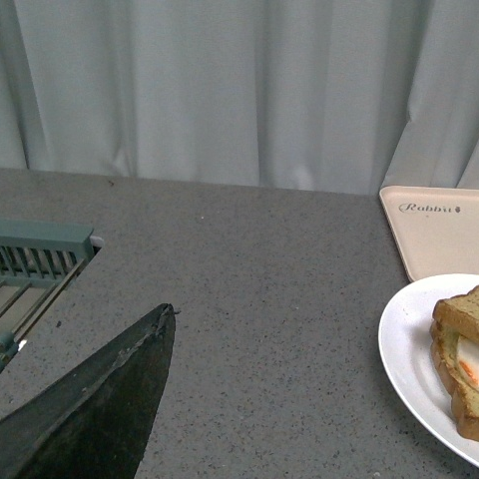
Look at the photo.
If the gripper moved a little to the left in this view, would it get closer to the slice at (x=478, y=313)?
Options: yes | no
no
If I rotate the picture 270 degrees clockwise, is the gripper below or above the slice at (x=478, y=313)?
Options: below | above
below
